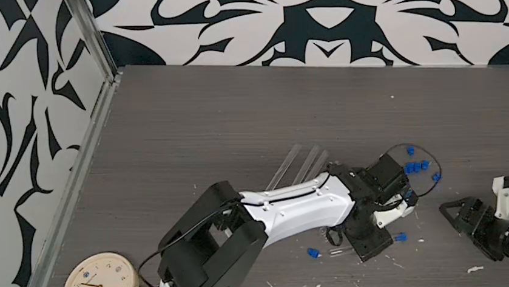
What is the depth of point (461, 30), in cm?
120.5
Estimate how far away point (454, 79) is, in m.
1.260
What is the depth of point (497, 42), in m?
1.232
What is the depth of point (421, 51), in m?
1.258
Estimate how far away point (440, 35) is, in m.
1.223
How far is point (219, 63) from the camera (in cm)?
127.5
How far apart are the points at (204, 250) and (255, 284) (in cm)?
39.9
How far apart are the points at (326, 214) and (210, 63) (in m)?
0.769
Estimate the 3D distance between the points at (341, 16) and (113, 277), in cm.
78.1
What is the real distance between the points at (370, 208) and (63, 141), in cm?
75.7
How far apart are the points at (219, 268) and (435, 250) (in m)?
0.561
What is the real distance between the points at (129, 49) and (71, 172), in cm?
35.6
